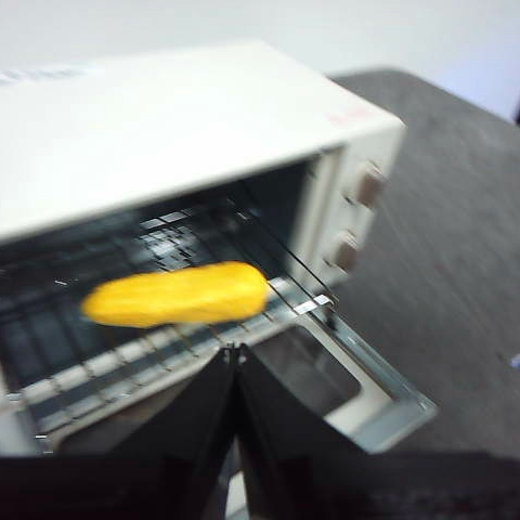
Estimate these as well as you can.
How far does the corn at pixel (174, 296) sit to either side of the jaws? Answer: 1.7 inches left.
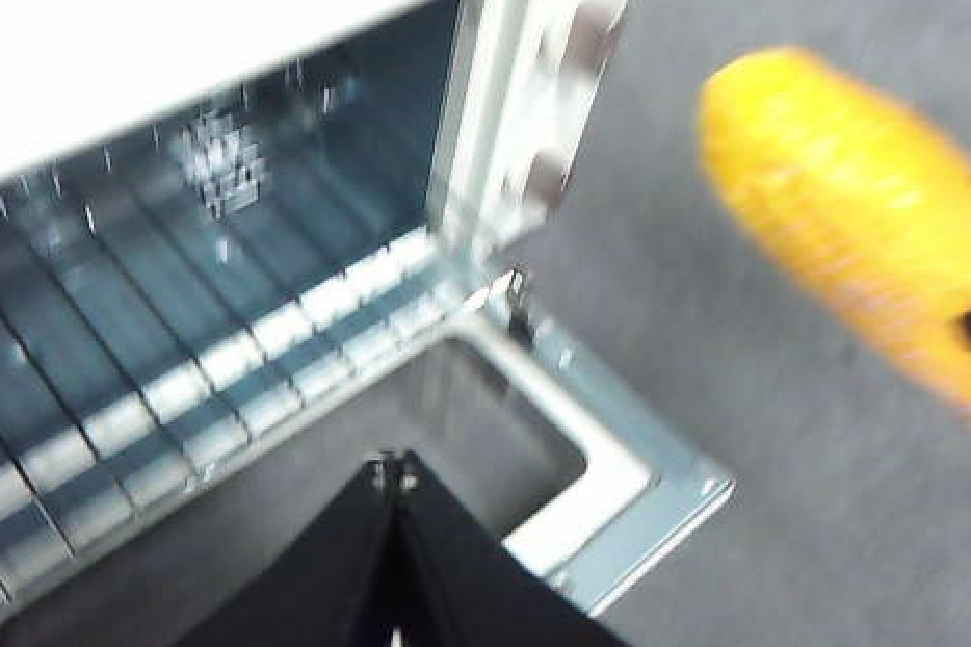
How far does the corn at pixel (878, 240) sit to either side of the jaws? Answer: 4.4 inches right.
